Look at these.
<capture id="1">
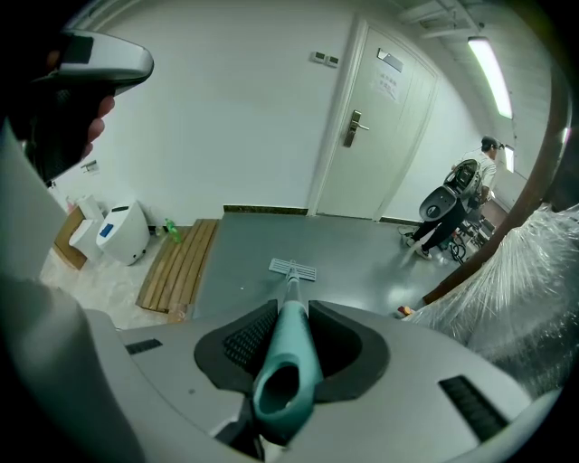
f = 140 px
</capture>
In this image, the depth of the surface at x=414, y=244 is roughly 1637 millimeters.
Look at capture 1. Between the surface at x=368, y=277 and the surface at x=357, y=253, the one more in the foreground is the surface at x=368, y=277.
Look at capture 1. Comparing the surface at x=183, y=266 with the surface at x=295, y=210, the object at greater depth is the surface at x=295, y=210.
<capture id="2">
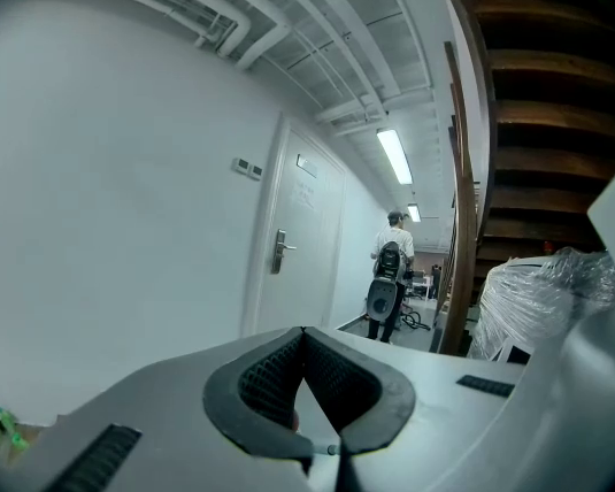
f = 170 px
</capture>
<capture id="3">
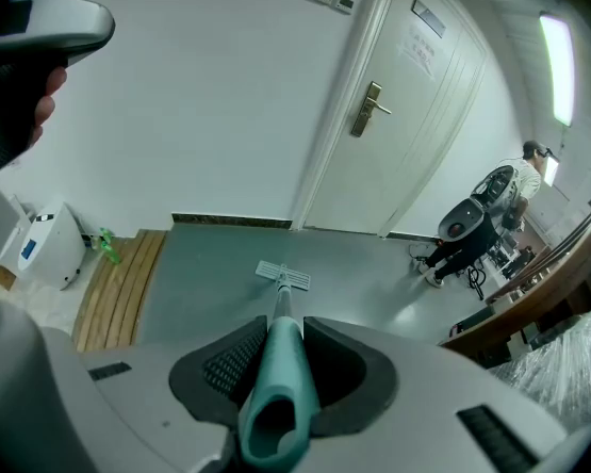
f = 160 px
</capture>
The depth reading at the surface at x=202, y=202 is 1097 millimeters.
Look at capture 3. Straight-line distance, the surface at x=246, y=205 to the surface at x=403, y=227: 1836 millimeters.
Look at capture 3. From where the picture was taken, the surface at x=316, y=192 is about 1260 millimeters away.
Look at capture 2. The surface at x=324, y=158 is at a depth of 1884 millimeters.
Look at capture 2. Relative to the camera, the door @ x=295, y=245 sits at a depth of 1612 millimeters.
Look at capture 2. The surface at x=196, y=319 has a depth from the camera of 934 millimeters.
